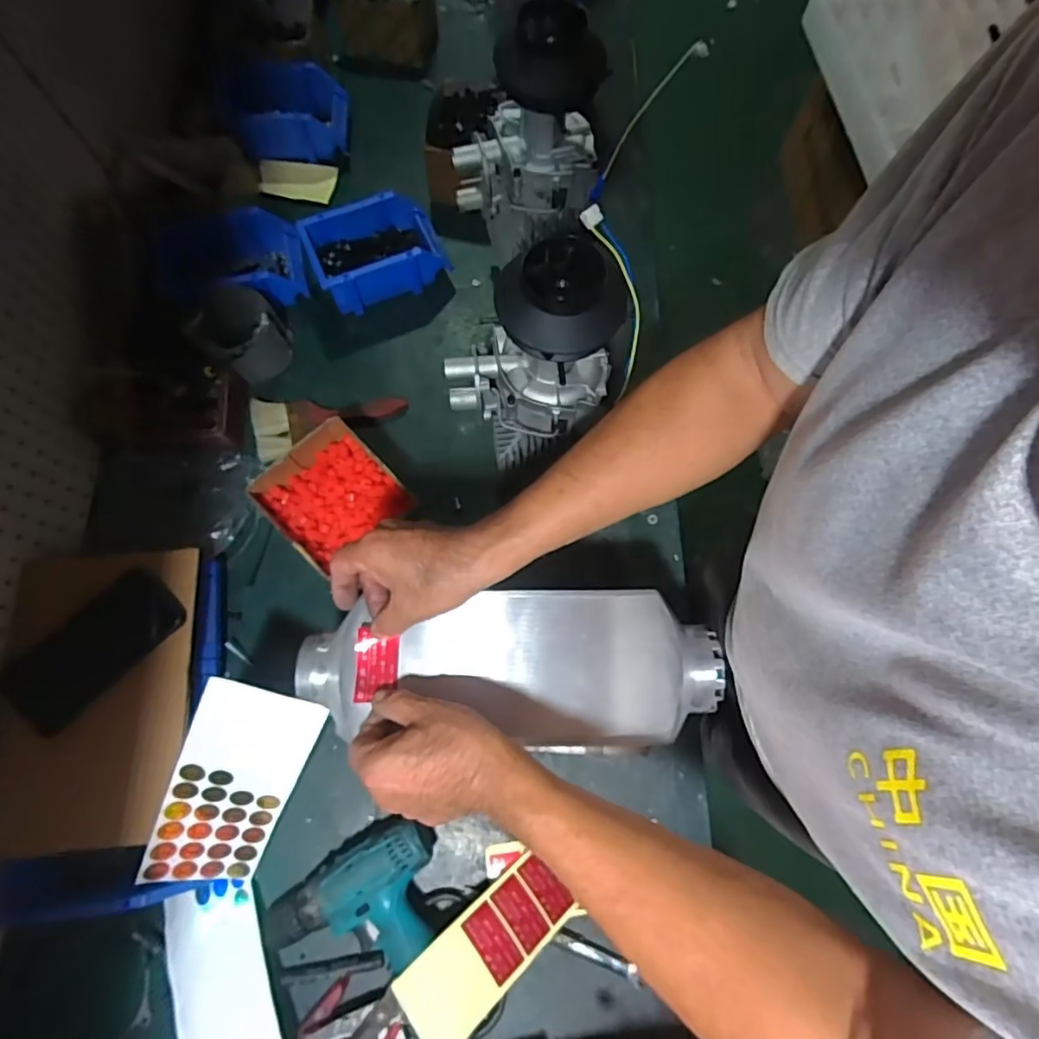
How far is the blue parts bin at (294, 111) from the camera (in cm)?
85.6
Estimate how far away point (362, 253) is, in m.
0.774
